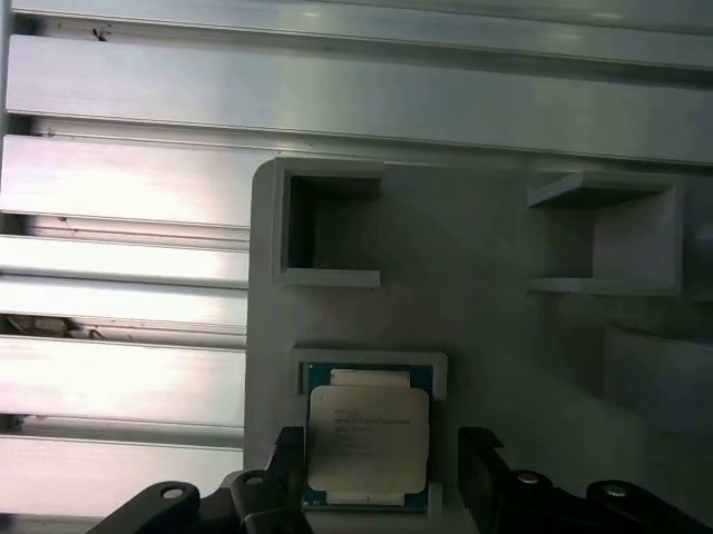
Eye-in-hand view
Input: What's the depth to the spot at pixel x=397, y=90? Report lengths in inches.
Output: The depth is 6.9 inches.
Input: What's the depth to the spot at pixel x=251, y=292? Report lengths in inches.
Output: The depth is 6.7 inches.
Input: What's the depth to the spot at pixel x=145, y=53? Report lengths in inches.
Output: The depth is 6.8 inches.
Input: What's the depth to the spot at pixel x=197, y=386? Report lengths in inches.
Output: The depth is 6.9 inches.
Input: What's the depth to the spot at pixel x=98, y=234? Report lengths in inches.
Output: The depth is 6.9 inches.
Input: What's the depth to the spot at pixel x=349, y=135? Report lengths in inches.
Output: The depth is 6.9 inches.
